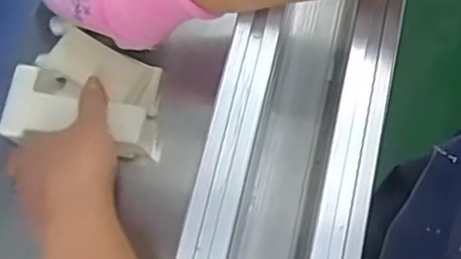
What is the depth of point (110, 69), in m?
0.503
